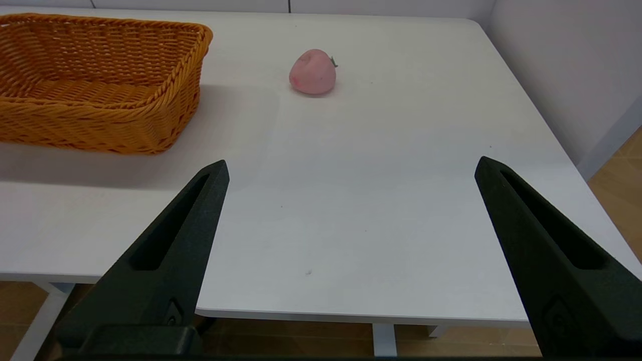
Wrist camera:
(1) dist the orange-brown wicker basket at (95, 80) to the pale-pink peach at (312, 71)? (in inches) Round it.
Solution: approx 12 inches
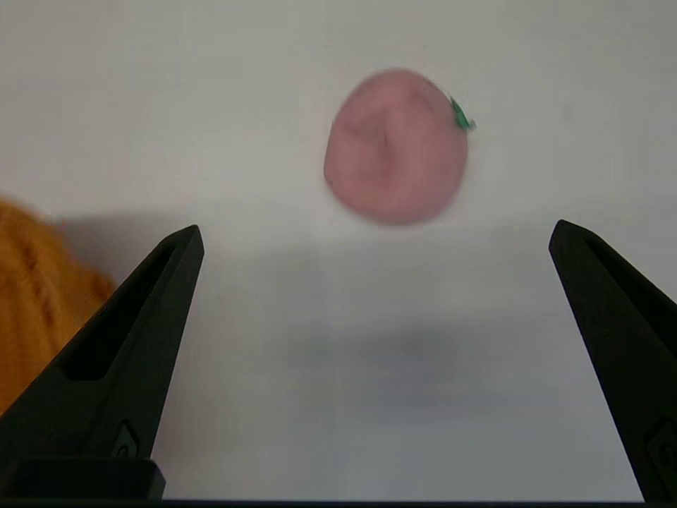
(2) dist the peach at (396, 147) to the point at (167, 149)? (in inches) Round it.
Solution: approx 5 inches
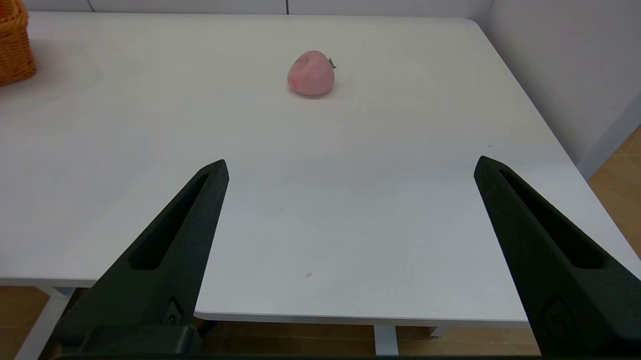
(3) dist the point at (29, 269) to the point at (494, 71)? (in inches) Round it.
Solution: approx 24 inches
